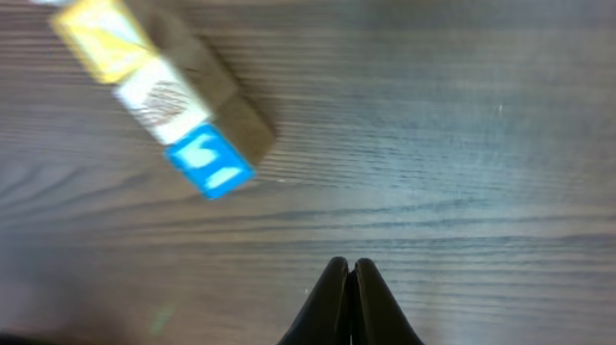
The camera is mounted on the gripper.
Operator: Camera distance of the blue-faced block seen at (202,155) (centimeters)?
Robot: 16.5 cm.
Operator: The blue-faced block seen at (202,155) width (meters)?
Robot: 0.030 m.
